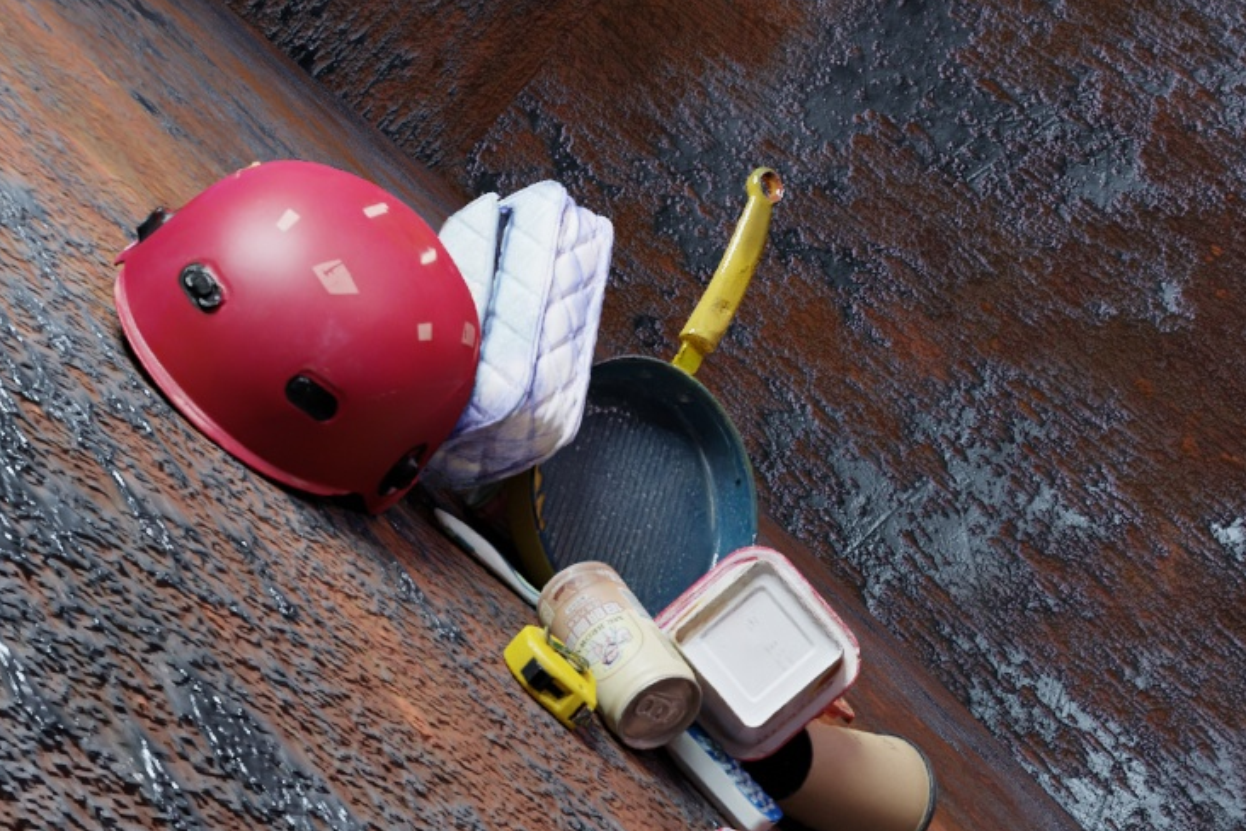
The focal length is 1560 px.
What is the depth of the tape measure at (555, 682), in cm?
86.2
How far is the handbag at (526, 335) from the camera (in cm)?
102.2
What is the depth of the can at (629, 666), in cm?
93.3
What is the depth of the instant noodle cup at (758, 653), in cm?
97.7
